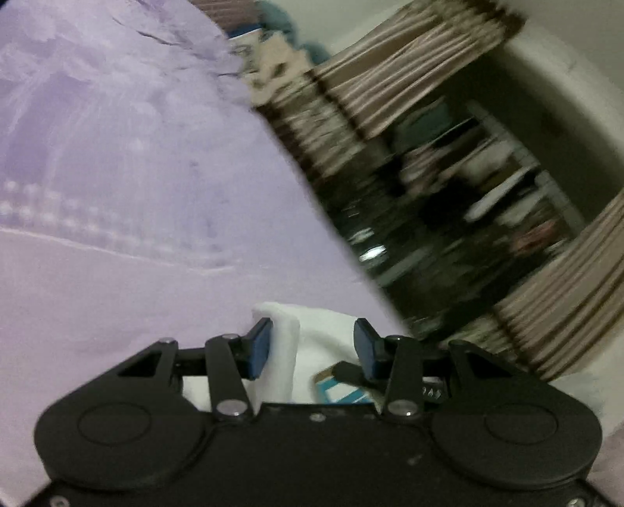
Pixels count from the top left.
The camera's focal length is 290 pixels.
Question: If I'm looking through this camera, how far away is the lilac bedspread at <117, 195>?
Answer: 21.1 centimetres from the camera.

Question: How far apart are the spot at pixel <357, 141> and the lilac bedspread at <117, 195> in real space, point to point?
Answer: ~149.8 centimetres

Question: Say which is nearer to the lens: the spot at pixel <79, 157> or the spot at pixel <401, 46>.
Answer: The spot at pixel <79, 157> is closer.

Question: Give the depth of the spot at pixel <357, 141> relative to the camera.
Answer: It's 153.1 centimetres away.

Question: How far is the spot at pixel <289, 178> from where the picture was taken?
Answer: Somewhere near 82.4 centimetres.

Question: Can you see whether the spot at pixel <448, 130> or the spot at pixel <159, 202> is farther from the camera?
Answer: The spot at pixel <448, 130> is the farther one.

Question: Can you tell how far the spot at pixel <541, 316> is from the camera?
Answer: Close to 112.3 centimetres.

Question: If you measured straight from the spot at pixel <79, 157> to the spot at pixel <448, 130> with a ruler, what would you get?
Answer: It comes to 235.4 centimetres.

